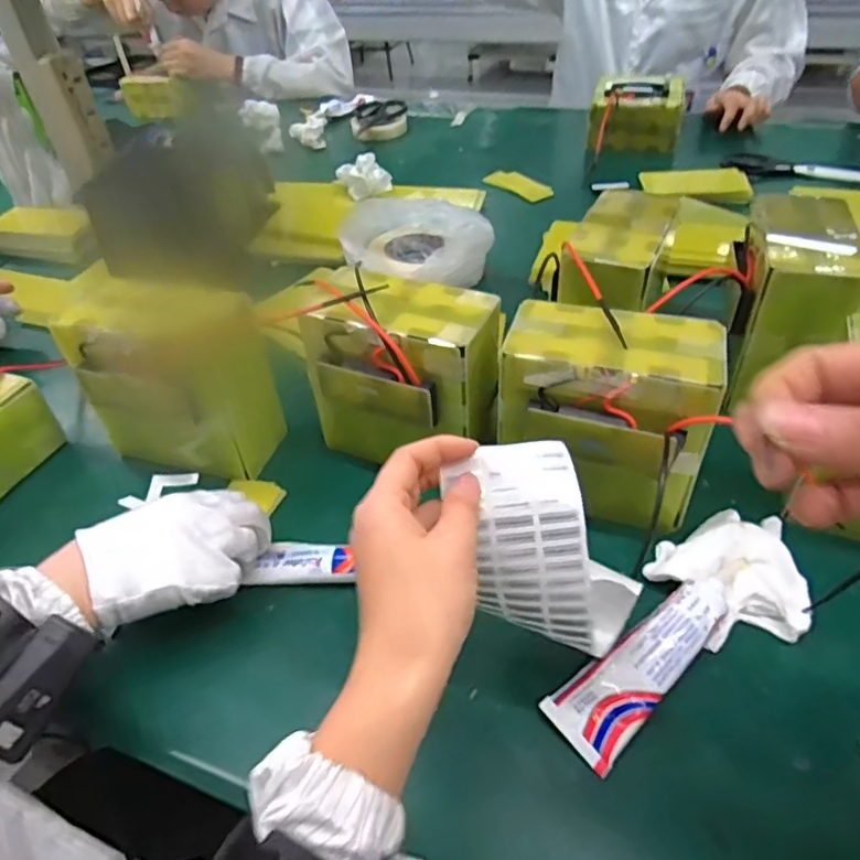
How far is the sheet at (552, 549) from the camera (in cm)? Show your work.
Edges: (485, 445), (599, 658)
Physical span ≈ 13.2 cm
Span in pixels = sqrt((599 - 485)^2 + (658 - 445)^2) = 242 px
Focal length ≈ 630 px
Distance from the camera = focal length * physical span / span in pixels = 630 * 13.2 / 242 = 34.4 cm
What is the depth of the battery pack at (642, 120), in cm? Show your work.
Edges: (588, 114), (685, 114)
Physical span ≈ 15.3 cm
Span in pixels = 685 - 588 = 97 px
Distance from the camera = focal length * physical span / span in pixels = 630 * 15.3 / 97 = 99.4 cm
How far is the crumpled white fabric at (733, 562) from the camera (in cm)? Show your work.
Edges: (645, 578), (805, 578)
Physical span ≈ 10.8 cm
Span in pixels = 805 - 645 = 160 px
Distance from the camera = focal length * physical span / span in pixels = 630 * 10.8 / 160 = 42.5 cm
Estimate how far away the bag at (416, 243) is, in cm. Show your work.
Edges: (340, 228), (490, 249)
Physical span ≈ 18.5 cm
Span in pixels = sqrt((490 - 340)^2 + (249 - 228)^2) = 151 px
Distance from the camera = focal length * physical span / span in pixels = 630 * 18.5 / 151 = 77.2 cm
